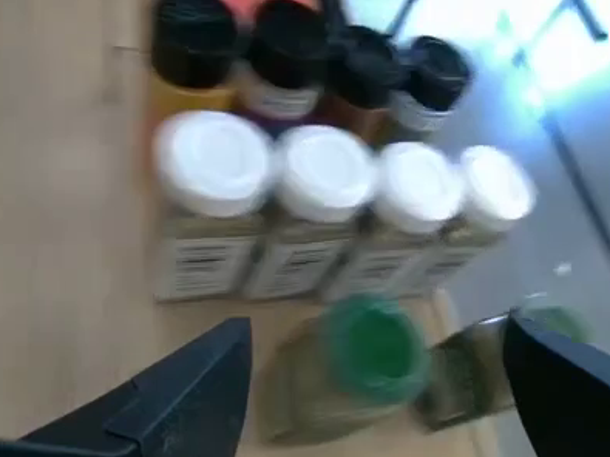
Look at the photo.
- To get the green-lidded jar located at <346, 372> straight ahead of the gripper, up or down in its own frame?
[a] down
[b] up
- a
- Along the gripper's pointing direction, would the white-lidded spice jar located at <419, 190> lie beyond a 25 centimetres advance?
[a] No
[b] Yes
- a
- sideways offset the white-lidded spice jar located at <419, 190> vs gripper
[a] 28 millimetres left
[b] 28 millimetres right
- b
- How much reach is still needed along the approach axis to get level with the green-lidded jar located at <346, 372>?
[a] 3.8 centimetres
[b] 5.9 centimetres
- b
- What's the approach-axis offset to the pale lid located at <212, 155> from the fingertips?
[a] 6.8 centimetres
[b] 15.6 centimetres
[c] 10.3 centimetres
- c
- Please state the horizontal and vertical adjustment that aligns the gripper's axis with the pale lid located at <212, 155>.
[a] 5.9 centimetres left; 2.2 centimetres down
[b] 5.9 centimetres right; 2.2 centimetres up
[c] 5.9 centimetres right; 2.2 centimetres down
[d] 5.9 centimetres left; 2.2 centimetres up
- d
